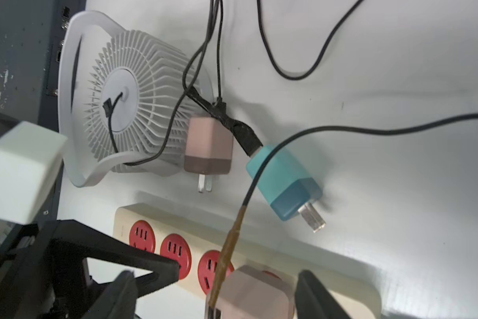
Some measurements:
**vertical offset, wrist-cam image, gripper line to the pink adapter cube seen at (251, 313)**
6 centimetres down

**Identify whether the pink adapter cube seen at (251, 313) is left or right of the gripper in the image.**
right

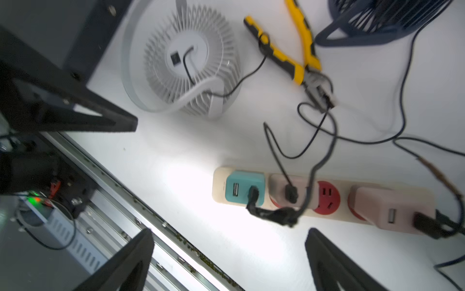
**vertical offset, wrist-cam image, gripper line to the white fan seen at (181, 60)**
8 centimetres up

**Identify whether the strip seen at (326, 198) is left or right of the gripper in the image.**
right

